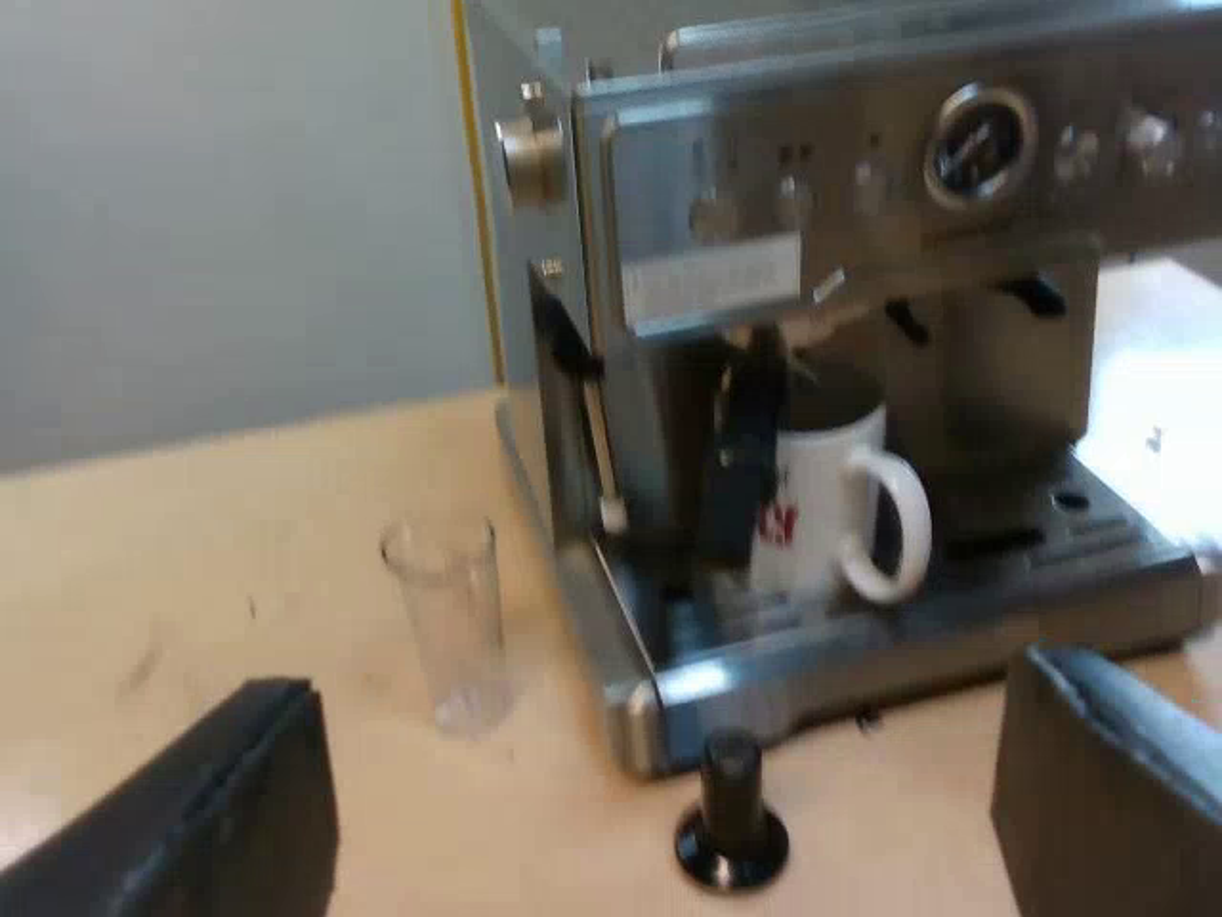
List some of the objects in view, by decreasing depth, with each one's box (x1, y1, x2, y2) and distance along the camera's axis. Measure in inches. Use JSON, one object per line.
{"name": "white mug", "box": [748, 365, 932, 604], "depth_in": 21.2}
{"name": "clear glass", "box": [382, 520, 512, 737], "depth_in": 19.6}
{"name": "black coffee tamper", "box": [676, 730, 789, 892], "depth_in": 19.0}
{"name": "silver espresso machine", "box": [466, 0, 1222, 776], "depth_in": 17.0}

